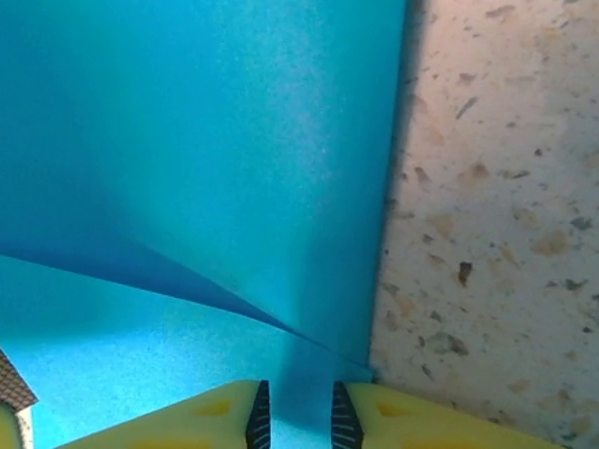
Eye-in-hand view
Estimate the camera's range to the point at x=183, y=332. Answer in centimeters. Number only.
10.5
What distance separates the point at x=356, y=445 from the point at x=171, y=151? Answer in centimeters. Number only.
6.0
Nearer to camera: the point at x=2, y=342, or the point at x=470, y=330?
point at x=470, y=330
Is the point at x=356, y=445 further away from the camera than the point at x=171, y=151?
nope
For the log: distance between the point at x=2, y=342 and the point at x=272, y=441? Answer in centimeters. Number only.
6.1
